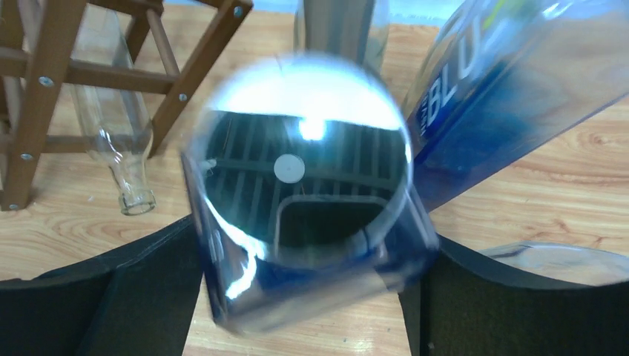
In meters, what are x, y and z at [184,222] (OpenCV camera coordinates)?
(-0.049, 0.018, 0.124)

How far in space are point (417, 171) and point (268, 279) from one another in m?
0.19

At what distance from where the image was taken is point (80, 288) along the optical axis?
6.5 centimetres

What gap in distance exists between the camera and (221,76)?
0.42m

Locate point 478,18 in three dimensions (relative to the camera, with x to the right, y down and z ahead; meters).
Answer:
(0.087, -0.082, 0.164)

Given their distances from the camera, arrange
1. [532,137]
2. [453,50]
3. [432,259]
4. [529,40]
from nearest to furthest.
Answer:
[432,259], [529,40], [532,137], [453,50]

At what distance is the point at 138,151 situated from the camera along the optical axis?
308 millimetres

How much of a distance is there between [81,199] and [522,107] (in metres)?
0.43

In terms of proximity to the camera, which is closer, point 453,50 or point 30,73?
point 453,50

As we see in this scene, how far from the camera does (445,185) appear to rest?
0.26 metres

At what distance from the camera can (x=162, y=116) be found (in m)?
0.33

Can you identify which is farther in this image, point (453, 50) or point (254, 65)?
point (254, 65)

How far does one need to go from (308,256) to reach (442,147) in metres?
0.15

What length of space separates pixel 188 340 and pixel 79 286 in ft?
0.99

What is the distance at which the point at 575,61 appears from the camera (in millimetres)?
126

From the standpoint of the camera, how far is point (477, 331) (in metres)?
0.07

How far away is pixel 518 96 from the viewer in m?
0.15
